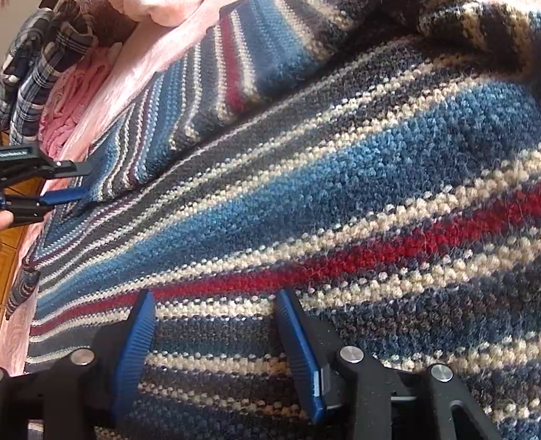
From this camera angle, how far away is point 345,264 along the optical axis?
10.8 centimetres

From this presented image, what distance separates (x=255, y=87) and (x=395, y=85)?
8.2cm

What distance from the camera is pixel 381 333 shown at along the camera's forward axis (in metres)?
0.09

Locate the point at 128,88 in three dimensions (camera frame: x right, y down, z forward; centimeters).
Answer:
(-24.1, -23.1, 48.0)

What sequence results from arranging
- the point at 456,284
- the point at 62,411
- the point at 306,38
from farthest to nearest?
the point at 306,38
the point at 456,284
the point at 62,411

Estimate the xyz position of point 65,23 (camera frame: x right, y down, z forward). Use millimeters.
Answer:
(-576, -588, 659)

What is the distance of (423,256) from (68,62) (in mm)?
971

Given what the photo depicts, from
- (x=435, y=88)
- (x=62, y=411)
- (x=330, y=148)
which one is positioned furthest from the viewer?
(x=330, y=148)

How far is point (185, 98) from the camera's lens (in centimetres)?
24.4

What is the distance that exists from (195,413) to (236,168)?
0.405 feet

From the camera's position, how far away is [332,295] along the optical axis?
108 mm

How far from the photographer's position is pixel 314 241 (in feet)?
0.40

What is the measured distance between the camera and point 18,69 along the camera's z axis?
64.6 cm

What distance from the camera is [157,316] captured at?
0.534ft

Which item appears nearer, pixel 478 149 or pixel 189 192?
pixel 478 149

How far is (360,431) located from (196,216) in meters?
0.15

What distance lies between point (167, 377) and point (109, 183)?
0.20 metres

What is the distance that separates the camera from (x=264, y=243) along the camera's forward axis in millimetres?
139

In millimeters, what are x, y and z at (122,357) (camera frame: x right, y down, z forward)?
(-40, 39, 76)

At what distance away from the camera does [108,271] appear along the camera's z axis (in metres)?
0.23

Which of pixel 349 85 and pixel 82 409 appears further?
pixel 349 85

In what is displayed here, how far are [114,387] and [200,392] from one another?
0.07 meters

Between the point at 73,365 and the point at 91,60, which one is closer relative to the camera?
the point at 73,365
